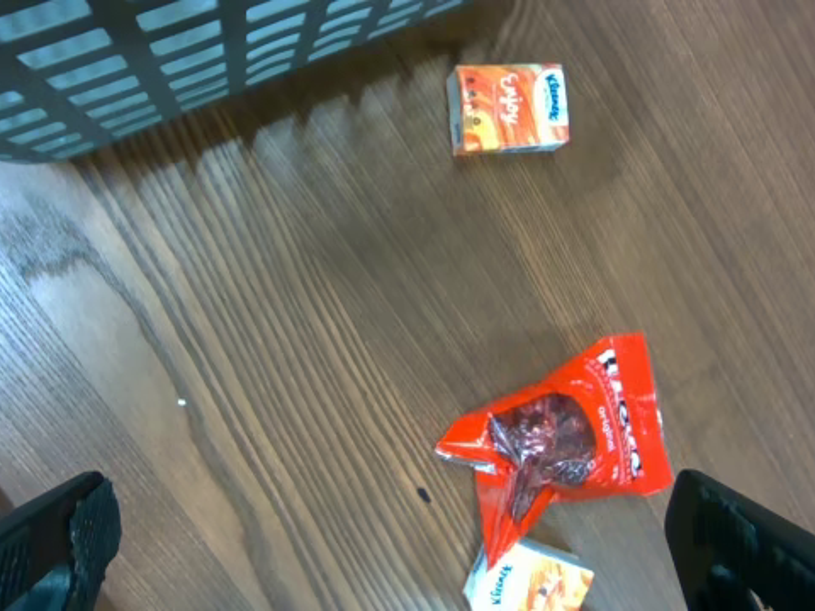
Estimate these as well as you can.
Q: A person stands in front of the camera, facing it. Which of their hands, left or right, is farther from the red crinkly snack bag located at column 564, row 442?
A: right
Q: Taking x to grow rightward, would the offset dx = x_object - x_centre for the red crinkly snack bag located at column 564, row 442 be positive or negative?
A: positive
